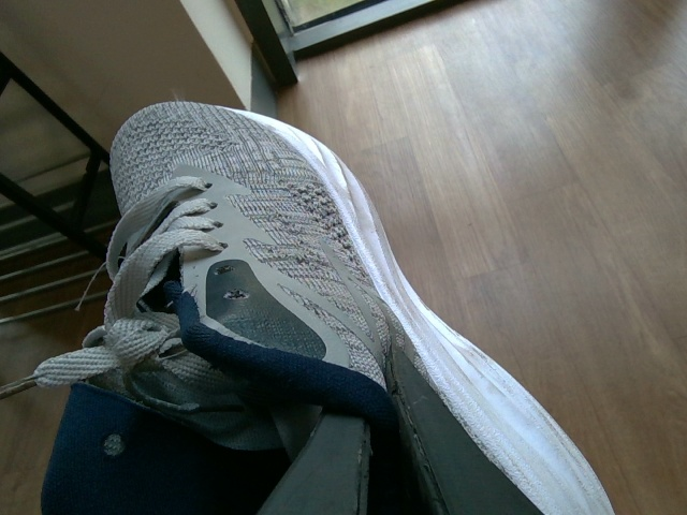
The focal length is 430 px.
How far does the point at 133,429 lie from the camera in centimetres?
9.8

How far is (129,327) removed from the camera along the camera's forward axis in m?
0.10

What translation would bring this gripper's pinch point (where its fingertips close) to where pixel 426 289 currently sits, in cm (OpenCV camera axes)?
(11.6, 1.7, 54.0)

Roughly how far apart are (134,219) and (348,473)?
0.12 metres

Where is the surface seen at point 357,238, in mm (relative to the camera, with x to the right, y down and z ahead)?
(5, -8, 145)

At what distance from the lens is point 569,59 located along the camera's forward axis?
81.6 centimetres

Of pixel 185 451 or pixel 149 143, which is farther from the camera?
pixel 149 143

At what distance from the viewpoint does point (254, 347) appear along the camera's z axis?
0.07 metres

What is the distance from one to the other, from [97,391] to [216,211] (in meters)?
0.06

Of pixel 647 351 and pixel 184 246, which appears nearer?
pixel 184 246

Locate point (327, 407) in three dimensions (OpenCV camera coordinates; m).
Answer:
(-0.003, 0.024, 0.071)

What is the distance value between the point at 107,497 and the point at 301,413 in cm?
5.2

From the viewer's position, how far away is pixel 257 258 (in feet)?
0.36

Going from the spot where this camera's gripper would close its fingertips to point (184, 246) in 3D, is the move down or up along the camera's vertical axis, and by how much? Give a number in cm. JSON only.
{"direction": "up", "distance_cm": 2.7}

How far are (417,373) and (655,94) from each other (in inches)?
34.22

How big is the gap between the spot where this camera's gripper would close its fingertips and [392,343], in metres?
0.005

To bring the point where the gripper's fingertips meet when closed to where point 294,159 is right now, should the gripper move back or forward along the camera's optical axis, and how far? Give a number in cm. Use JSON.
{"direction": "forward", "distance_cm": 6.0}

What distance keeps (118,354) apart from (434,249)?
0.61m

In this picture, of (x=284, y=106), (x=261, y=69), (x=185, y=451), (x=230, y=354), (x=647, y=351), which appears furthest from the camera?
(x=284, y=106)

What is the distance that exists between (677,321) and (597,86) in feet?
1.50

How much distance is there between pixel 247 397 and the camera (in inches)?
3.62

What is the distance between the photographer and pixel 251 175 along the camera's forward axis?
150mm

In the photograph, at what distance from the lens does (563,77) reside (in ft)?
2.61

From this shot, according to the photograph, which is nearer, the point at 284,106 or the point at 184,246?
the point at 184,246

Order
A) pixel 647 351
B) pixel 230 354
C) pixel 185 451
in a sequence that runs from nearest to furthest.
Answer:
pixel 230 354
pixel 185 451
pixel 647 351

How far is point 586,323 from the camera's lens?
1.810ft

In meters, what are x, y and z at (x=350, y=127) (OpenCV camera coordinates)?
(0.014, -0.282, 0.887)
